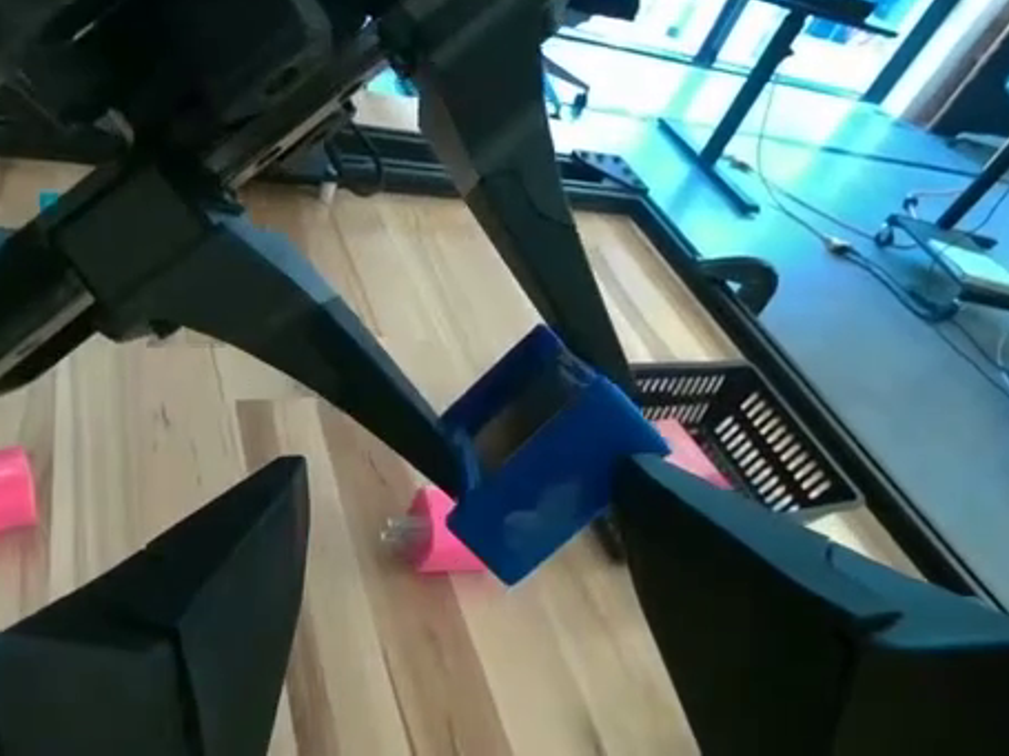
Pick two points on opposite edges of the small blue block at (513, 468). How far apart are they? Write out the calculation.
Real size ≈ 3.4 cm
Edge pixels: (450, 526), (610, 382)
Size in the image = sqrt((610 - 450)^2 + (526 - 382)^2) = 215 px
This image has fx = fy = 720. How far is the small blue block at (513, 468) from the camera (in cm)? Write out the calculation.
Depth = focal length * real size / size in the image = 720 * 3.4 / 215 = 11.4 cm
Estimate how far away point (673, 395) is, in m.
0.456
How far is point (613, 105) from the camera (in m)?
3.465
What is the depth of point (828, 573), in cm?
6.7
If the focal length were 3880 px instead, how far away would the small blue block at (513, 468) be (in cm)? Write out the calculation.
Depth = focal length * real size / size in the image = 3880 * 3.4 / 215 = 61.4 cm
